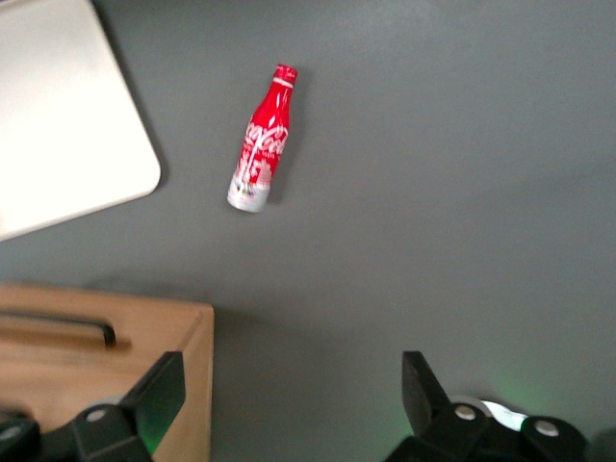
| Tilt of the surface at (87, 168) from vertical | 90 degrees |
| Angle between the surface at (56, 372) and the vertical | 2 degrees |
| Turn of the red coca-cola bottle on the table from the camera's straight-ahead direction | 19 degrees |
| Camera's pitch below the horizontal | 73 degrees |
